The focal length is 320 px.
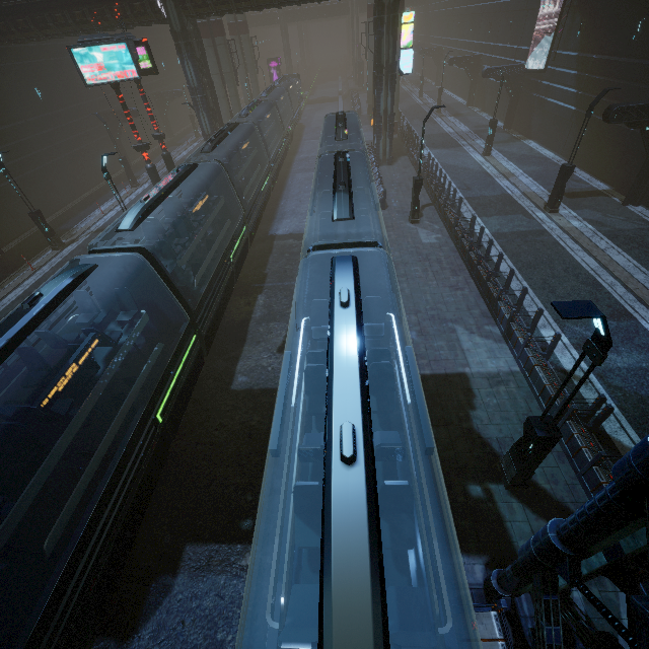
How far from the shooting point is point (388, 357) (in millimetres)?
6398

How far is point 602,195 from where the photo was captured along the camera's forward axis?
19.2m

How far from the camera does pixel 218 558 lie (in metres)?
8.52

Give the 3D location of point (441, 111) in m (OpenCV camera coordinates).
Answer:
(14.27, -26.00, 39.53)

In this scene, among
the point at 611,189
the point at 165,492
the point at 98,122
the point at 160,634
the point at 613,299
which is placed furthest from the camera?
the point at 98,122

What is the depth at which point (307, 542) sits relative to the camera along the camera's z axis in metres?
4.51

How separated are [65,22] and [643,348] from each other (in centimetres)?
3592

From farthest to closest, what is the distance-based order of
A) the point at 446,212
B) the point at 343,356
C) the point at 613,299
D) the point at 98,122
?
the point at 98,122, the point at 446,212, the point at 613,299, the point at 343,356

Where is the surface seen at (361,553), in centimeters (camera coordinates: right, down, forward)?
(35, 217, 308)

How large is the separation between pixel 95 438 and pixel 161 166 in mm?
32531

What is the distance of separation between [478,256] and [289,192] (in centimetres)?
1861

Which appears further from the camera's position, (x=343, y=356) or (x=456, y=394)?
(x=456, y=394)

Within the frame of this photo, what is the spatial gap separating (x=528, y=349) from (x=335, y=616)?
1002 centimetres

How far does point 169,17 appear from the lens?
21.0m

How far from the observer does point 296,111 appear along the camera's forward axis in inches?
1517

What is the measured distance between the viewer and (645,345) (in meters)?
10.9

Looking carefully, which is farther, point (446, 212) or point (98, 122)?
point (98, 122)

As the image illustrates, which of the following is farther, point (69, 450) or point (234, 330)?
point (234, 330)

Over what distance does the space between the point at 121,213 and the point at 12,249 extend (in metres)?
7.00

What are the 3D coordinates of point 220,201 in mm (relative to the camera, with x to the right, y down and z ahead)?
(-4722, -5597, 14742)

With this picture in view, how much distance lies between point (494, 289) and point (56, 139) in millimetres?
34296

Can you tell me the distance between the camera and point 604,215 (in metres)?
17.5

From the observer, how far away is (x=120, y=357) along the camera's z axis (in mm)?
7953
